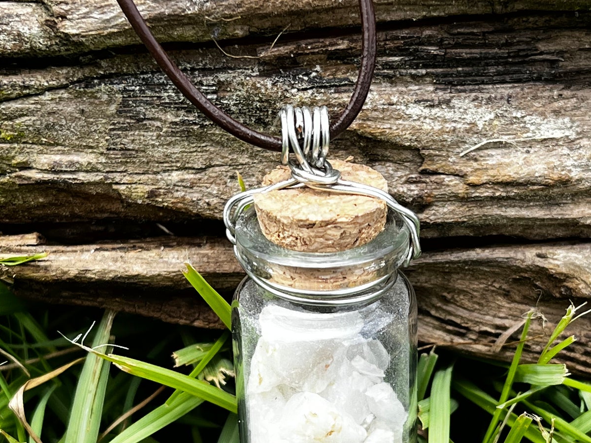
- What's the 3D distance the glass bottle rim near (331, 260) to the silver wire wrap near (321, 179), in mm?
- 10 millimetres
- What's the 3D distance the green grass blade near (439, 442) to the cork stopper near (321, 212), in mm?
- 36 millimetres
- the depth at the cork stopper, in mm?
- 128 millimetres
- Jaw opening for the cork stopper, in mm?
- 14 millimetres
- Whats the length of the glass bottle rim near (331, 260)
I need it in mm.
- 19 millimetres
- If you measured from the camera, would the green grass blade near (439, 442) or the glass bottle rim near (331, 260) be closer?
- the glass bottle rim
- How broad is the silver wire wrap, in mm?
- 23 millimetres
